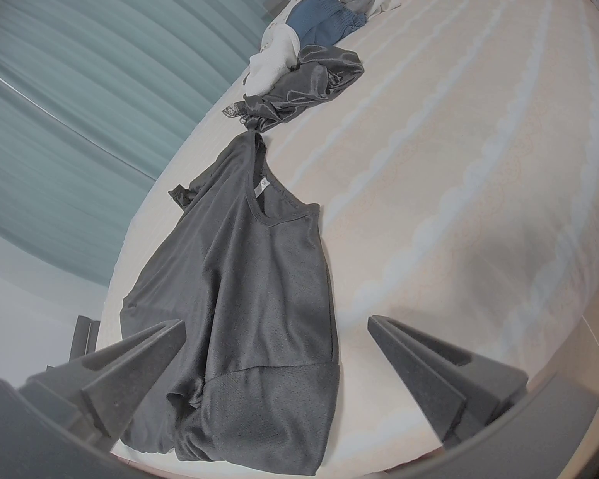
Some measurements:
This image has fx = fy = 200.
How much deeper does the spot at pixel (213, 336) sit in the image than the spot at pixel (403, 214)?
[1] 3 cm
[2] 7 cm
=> 1
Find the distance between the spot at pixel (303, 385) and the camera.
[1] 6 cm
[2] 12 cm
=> 2
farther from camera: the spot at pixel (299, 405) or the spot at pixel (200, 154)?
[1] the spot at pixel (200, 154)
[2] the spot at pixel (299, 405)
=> 1
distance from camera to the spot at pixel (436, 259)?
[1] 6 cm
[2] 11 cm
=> 2
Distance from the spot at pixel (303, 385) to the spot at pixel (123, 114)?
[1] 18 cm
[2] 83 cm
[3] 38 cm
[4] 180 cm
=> 4
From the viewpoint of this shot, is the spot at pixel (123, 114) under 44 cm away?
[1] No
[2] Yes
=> 1
